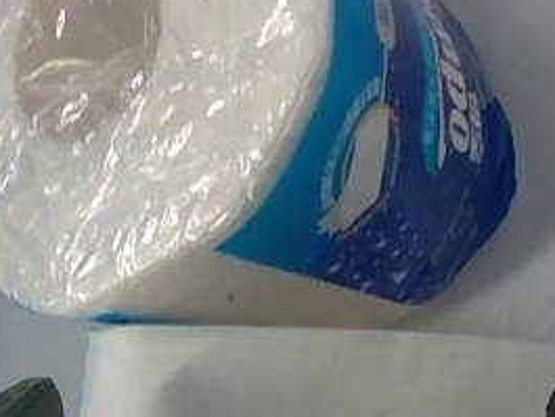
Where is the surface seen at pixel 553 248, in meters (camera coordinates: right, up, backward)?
(0.074, -0.011, -0.239)

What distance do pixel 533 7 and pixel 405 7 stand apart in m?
0.073

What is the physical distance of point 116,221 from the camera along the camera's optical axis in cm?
17.3

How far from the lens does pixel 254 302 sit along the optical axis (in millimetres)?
194

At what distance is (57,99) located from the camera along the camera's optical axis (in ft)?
0.615

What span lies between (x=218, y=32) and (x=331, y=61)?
0.071ft

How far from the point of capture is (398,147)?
0.191 metres

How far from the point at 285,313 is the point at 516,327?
0.071 meters

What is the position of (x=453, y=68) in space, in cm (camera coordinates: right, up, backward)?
(4.2, 3.3, -21.8)

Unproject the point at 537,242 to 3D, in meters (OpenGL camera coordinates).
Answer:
(0.070, -0.009, -0.242)

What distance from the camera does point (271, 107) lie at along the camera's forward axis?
0.523 feet

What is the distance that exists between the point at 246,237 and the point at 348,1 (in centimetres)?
4.7

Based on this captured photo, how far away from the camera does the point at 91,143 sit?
0.180 metres

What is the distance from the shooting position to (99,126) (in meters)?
0.179

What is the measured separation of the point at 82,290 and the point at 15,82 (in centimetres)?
5.0

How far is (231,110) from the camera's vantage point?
163 mm

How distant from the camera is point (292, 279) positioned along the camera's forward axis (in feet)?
0.629

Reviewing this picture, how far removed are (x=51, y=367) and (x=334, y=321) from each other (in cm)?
14.4
